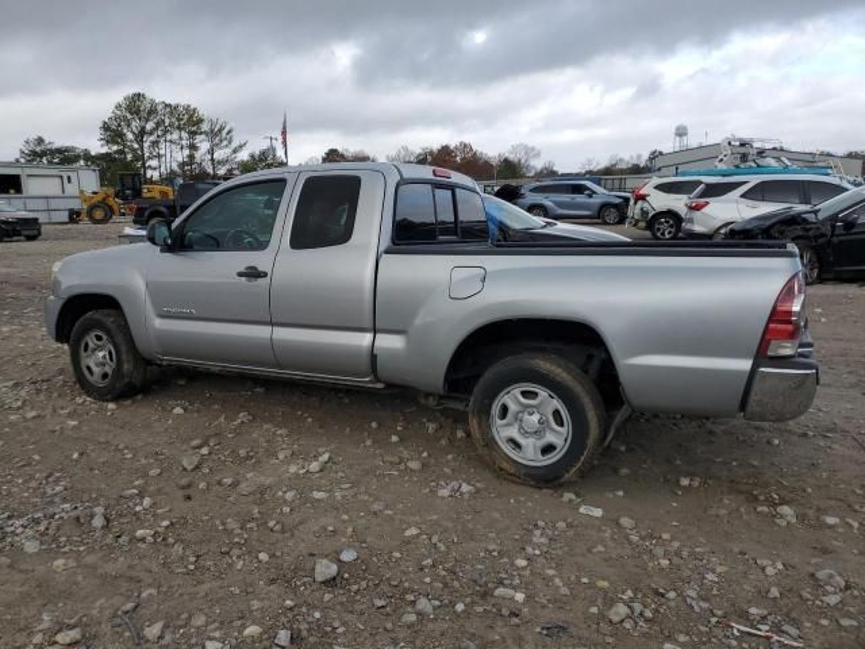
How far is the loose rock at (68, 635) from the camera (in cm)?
245.7
